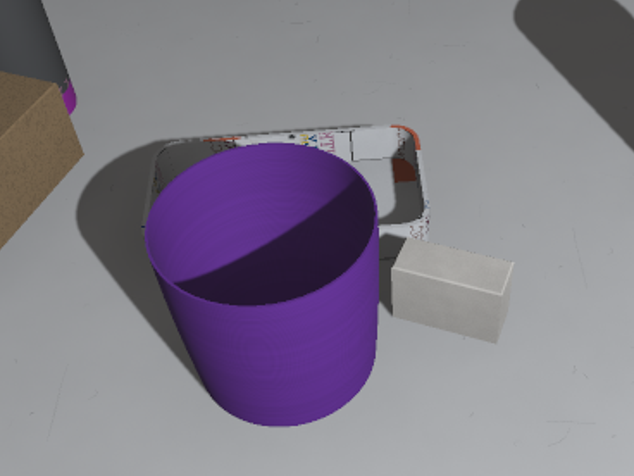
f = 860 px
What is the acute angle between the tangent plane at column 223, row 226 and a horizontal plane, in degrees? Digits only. 88
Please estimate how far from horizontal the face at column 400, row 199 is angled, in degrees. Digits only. 0
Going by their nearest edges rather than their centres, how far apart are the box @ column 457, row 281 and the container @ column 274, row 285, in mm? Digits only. 9
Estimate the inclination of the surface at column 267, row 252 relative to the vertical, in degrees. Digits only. 4
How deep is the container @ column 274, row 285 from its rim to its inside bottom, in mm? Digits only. 86
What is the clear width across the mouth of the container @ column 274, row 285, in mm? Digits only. 91
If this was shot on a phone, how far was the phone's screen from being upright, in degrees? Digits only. 46
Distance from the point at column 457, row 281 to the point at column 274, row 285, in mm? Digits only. 100
